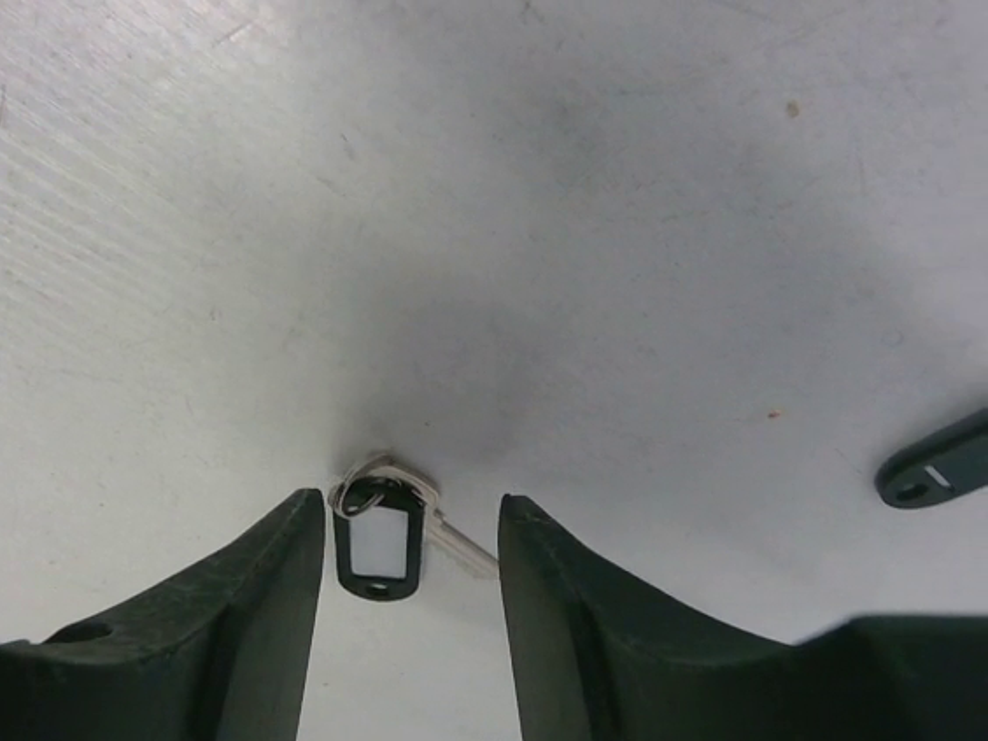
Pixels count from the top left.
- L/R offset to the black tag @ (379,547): left by 8 mm
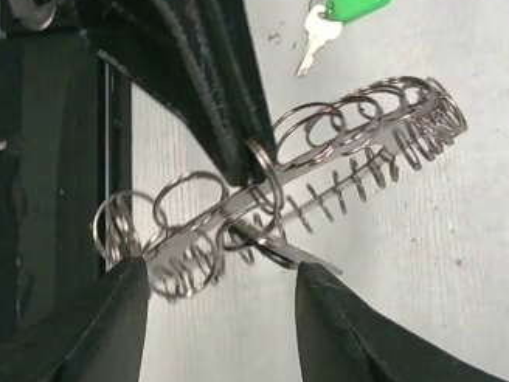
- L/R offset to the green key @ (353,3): right by 87 mm
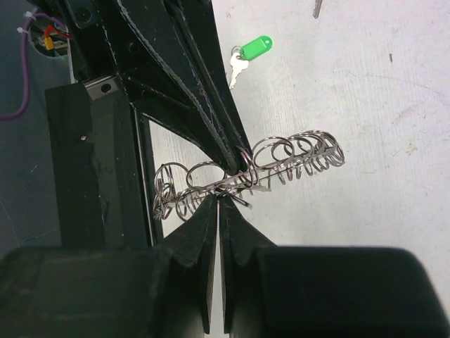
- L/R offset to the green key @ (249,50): right by 40 mm
